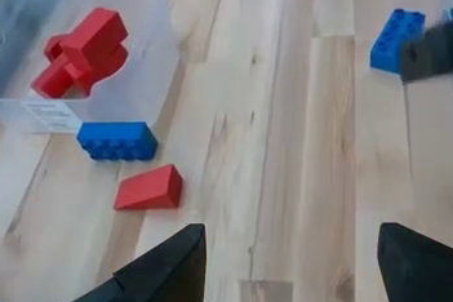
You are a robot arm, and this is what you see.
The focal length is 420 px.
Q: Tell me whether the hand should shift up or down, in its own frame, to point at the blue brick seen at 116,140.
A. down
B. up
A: A.
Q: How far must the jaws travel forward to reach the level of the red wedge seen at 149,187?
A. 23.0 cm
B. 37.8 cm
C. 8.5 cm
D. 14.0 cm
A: A.
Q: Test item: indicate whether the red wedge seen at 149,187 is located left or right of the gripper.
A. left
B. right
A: A.
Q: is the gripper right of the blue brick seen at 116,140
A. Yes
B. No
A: A.
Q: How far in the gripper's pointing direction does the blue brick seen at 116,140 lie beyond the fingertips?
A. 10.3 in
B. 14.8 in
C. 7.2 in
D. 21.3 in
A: A.
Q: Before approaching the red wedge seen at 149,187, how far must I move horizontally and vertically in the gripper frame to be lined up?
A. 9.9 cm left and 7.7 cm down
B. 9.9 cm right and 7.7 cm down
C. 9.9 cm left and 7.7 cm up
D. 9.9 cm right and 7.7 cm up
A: A.
